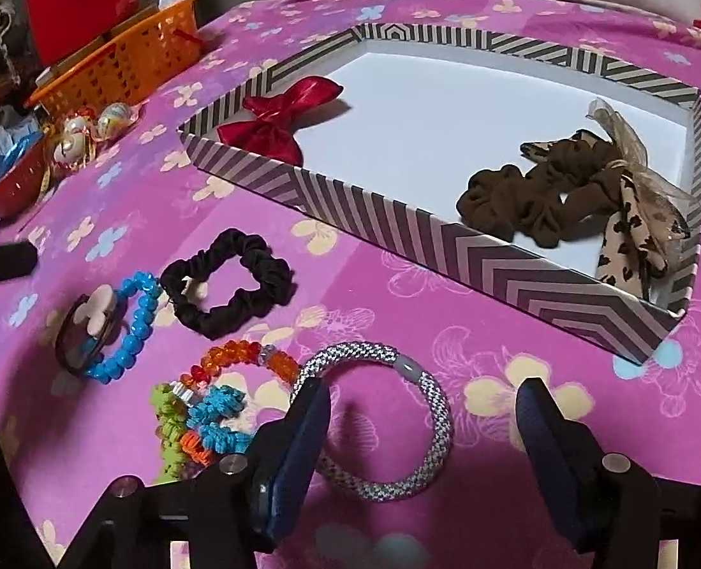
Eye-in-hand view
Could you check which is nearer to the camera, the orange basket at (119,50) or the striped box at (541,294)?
The striped box
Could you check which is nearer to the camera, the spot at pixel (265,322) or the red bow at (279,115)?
The spot at pixel (265,322)
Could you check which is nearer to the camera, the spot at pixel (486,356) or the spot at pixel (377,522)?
The spot at pixel (377,522)
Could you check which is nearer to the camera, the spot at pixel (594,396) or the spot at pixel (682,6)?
The spot at pixel (594,396)
